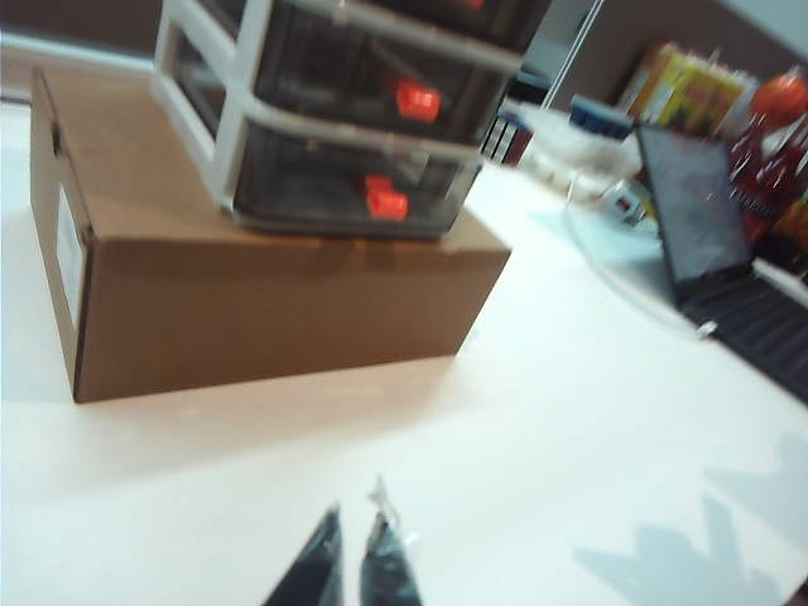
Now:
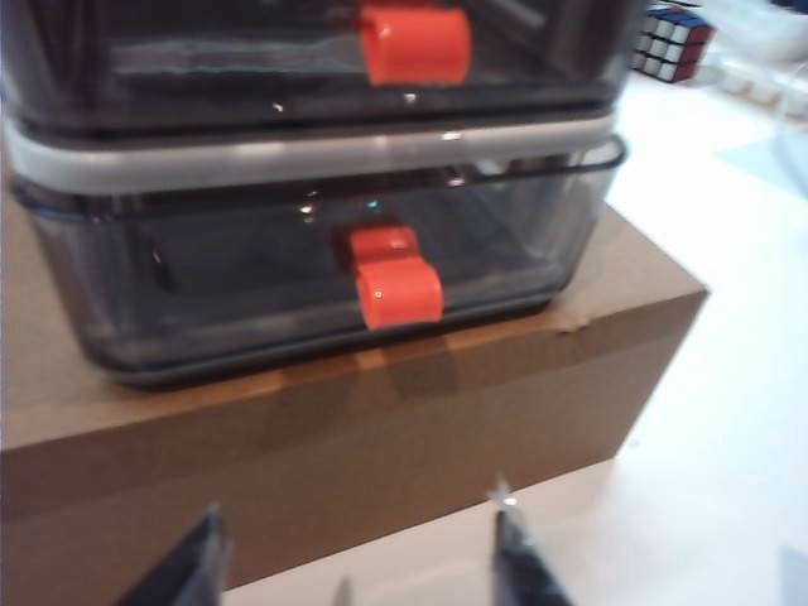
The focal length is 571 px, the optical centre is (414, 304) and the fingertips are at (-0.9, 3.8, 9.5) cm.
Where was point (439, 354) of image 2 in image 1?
[390, 249]
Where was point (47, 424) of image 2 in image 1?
[217, 234]
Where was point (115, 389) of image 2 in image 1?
[242, 228]
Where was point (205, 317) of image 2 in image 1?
[292, 202]
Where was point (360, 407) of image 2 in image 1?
[350, 267]
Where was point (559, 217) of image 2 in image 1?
[449, 194]
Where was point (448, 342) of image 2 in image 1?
[395, 244]
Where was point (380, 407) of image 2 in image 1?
[359, 269]
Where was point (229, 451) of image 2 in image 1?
[289, 274]
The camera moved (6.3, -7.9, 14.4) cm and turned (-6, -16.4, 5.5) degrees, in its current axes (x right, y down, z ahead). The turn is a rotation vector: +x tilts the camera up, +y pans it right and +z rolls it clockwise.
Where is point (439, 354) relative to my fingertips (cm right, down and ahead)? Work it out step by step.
Match in image 1: (390, 249)
Lens distortion: small
Corrected for the turn = (390, 249) rotated by (6, 16.4, -5.5) degrees = (549, 180)
Parallax in y = 180 − 354 = -174 px
Pixels from centre = 180 − 304 = -124 px
Depth = (focal length × move down − pixels from centre × move ahead) ÷ parallax = (571 × (-7.9) − (-124) × 14.4) ÷ (-174) = (-4510.9 − (-1785.6)) ÷ (-174) = -2725.3 ÷ (-174) = 15.7 cm
Right of the camera = (x − centre x) × depth ÷ focal length = (439 − 414) × 15.7 ÷ 571 = 0.7 cm
Down from the camera = (y − centre y) × depth ÷ focal length = (354 − 304) × 15.7 ÷ 571 = 1.4 cm
From the fingertips = (right, down, depth) − fingertips = (0.7, 1.4, 15.7) − (-0.9, 3.8, 9.5) = (1.6, -2.4, 6.2) cm
Between the fingers? no
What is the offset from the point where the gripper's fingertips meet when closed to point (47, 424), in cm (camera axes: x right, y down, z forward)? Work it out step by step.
Match in image 1: (217, 234)
Lens distortion: small
Corrected for the turn = (217, 234) rotated by (6, 16.4, -5.5) degrees = (378, 189)
Parallax in x = 378 − 47 = 331 px
Pixels from centre = 378 − 414 = -36 px
Depth = (focal length × move right − pixels from centre × move ahead) ÷ parallax = (571 × 6.3 − (-36) × 14.4) ÷ 331 = (3597.3 − (-518.4)) ÷ 331 = 4115.7 ÷ 331 = 12.4 cm
Right of the camera = (x − centre x) × depth ÷ focal length = (47 − 414) × 12.4 ÷ 571 = -8.0 cm
Down from the camera = (y − centre y) × depth ÷ focal length = (424 − 304) × 12.4 ÷ 571 = 2.6 cm
From the fingertips = (right, down, depth) − fingertips = (-8.0, 2.6, 12.4) − (-0.9, 3.8, 9.5) = (-7.1, -1.2, 2.9) cm
Between the fingers? no
